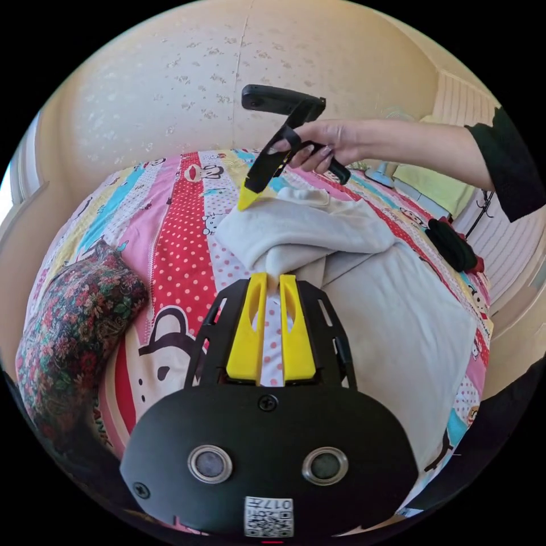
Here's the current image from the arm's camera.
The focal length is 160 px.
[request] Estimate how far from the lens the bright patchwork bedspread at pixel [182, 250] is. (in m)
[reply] About 0.29 m.
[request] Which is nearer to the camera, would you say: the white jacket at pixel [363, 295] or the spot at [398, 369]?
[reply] The spot at [398, 369].
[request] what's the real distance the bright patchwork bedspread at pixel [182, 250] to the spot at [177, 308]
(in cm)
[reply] About 13 cm.
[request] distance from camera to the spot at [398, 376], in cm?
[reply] About 18 cm.
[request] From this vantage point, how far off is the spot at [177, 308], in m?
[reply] About 0.22 m.
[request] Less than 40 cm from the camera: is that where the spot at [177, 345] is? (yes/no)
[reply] Yes.
